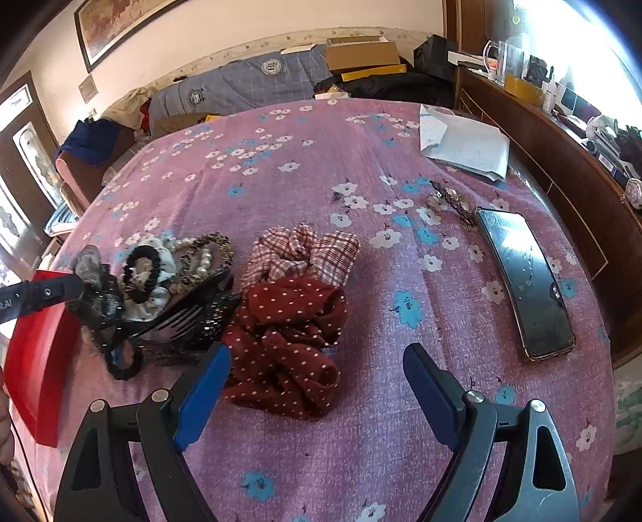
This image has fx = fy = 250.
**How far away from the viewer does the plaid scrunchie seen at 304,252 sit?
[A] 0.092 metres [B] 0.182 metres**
[B]

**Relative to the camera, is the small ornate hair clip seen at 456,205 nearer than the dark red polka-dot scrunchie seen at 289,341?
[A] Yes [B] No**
[B]

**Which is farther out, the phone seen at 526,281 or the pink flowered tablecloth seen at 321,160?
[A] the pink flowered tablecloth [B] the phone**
[A]

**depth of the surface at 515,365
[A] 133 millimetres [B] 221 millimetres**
[A]

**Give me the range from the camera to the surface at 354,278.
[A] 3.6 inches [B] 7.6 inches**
[B]

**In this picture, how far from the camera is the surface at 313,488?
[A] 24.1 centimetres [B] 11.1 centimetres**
[B]

